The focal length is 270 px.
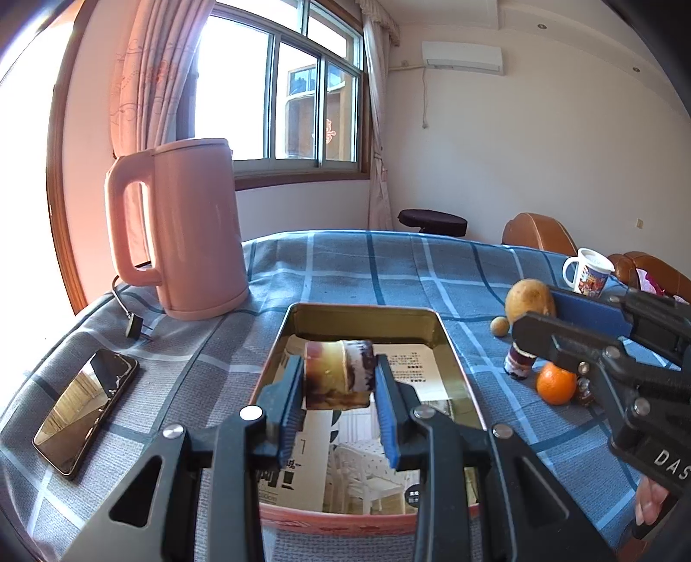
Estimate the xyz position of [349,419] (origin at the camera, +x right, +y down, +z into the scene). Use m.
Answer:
(0.009, 0.097, 0.193)

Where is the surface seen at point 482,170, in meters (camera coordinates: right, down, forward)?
(1.357, -1.178, 2.012)

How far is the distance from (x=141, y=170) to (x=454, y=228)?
213.3 centimetres

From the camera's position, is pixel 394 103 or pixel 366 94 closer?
pixel 366 94

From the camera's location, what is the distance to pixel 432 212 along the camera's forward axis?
2226mm

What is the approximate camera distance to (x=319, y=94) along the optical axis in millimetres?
1493

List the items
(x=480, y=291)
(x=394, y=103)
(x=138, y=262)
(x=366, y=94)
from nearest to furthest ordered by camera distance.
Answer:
1. (x=480, y=291)
2. (x=138, y=262)
3. (x=366, y=94)
4. (x=394, y=103)

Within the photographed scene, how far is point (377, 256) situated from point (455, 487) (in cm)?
41.4

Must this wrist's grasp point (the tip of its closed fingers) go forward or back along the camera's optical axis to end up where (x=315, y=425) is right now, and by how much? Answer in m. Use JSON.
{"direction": "forward", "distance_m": 0.055}

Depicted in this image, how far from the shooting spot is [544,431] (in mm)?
158

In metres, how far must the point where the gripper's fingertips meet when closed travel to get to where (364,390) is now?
0.027

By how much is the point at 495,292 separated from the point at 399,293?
18.5 centimetres

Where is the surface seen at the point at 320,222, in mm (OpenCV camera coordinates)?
(-123, -526, 1841)

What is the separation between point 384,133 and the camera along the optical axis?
2.281 meters

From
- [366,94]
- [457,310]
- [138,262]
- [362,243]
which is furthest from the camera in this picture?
[366,94]

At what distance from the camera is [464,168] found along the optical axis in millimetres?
2089

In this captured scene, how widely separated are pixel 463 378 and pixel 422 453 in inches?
5.09

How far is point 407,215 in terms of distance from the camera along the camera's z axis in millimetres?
2072

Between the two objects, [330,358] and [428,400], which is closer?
[330,358]

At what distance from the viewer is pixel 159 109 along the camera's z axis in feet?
1.850

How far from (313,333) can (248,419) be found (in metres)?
0.209

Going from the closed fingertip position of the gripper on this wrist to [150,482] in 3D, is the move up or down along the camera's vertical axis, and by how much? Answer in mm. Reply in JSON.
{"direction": "down", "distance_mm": 16}

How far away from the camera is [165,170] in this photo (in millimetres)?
230

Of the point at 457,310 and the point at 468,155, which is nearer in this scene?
the point at 457,310

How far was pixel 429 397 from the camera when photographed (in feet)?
0.689

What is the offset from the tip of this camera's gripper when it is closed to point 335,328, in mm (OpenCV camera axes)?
(-2, 0, 148)

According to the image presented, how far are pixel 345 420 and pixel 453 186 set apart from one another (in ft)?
8.462
